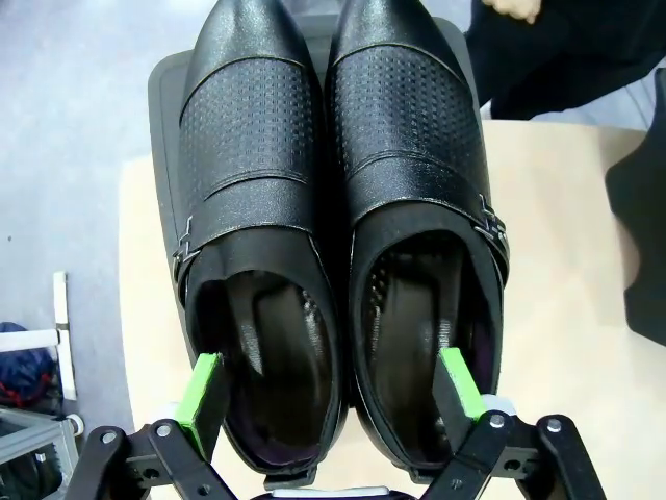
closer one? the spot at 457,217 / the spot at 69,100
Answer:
The spot at 457,217 sits closer.
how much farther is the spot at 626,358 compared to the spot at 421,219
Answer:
Approximately 6.2 inches.
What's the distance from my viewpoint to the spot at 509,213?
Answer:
It's 12.5 inches away.
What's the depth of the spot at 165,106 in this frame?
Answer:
8.8 inches or so.
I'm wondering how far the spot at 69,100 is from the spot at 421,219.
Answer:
roughly 73.8 inches
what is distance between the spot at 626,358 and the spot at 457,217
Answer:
About 12.8 inches apart.
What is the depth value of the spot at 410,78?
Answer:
The spot at 410,78 sits about 6.4 inches away.
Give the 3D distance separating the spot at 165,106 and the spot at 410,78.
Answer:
Roughly 6.4 inches.
